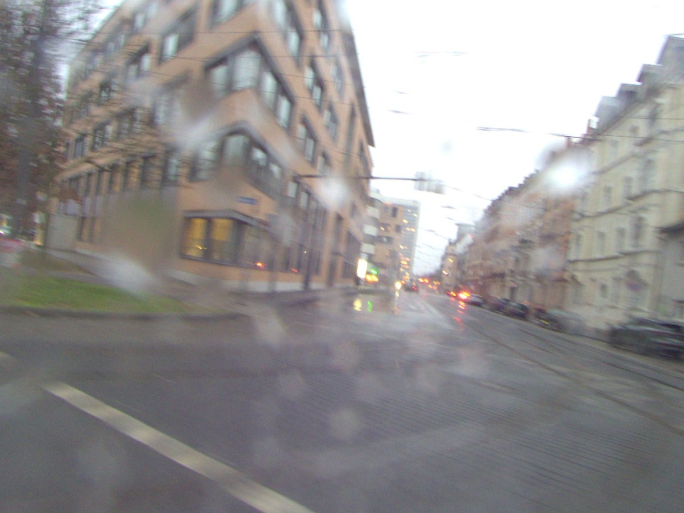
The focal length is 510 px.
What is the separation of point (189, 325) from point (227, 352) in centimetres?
395

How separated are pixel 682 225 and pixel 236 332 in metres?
26.6

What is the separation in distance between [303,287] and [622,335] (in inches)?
812

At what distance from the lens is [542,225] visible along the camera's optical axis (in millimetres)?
58155

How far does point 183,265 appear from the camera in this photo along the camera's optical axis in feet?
79.5

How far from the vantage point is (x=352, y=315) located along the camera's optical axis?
68.4ft

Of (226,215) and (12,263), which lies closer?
(12,263)

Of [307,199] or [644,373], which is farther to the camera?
[307,199]

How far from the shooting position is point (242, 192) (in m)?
21.3

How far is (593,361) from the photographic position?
51.9ft

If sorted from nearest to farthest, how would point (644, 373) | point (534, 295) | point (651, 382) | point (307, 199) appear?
point (651, 382), point (644, 373), point (307, 199), point (534, 295)

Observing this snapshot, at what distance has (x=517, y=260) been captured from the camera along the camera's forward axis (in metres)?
68.8

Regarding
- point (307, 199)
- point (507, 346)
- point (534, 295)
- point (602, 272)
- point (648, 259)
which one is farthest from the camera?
point (534, 295)

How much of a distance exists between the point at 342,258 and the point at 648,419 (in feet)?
163

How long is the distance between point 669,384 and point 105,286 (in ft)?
53.3

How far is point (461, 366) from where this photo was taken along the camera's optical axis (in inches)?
409

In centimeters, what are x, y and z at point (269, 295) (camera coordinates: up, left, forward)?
(-176, 336, 2360)

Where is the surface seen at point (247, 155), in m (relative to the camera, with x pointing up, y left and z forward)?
(4.19, 4.07, 22.28)

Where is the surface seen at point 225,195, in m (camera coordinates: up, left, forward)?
(2.45, 4.84, 21.47)

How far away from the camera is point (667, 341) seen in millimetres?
21315

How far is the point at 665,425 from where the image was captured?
759 centimetres

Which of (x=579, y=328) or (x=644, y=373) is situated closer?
(x=644, y=373)

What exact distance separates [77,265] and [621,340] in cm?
2645
